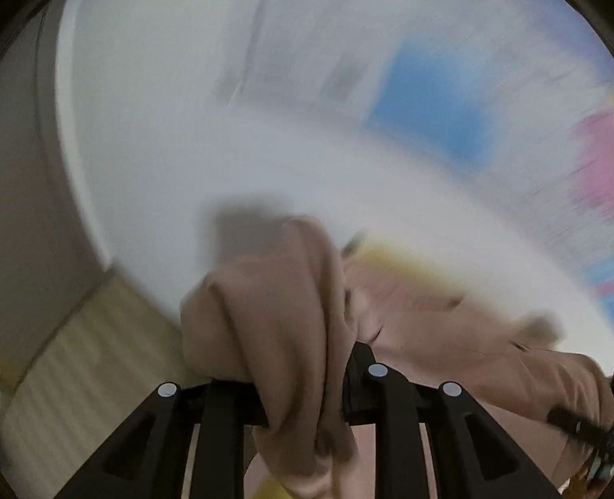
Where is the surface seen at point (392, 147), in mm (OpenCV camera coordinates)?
(87, -105, 225)

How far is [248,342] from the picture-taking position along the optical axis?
0.08 m

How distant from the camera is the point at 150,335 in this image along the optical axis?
78.8cm

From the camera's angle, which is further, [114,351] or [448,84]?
[114,351]

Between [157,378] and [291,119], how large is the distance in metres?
0.92

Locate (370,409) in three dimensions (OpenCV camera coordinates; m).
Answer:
(0.022, 0.054, 0.069)

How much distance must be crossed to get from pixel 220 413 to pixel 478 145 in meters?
0.27

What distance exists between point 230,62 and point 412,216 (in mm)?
299

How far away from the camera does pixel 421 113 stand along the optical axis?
193mm

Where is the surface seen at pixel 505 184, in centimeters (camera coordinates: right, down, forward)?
(20.1, -6.9, 18.3)

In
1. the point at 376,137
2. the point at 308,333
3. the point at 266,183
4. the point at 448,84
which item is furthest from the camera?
the point at 266,183

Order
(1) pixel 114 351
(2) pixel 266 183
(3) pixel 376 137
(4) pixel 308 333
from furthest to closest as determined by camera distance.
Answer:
(1) pixel 114 351
(2) pixel 266 183
(3) pixel 376 137
(4) pixel 308 333

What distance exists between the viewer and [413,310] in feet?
0.69

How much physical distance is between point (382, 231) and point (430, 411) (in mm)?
233

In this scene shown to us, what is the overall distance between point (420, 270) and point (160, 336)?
3.088ft

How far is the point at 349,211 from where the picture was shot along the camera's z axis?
0.954ft

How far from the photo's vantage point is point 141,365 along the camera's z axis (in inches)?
27.67

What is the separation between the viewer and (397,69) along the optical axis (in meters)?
0.18

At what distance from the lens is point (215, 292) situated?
91 millimetres

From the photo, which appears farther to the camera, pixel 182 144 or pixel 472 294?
pixel 182 144

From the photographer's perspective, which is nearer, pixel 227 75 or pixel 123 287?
pixel 227 75

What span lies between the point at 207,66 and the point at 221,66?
1.09 inches

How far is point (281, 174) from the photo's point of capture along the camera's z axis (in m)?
0.31
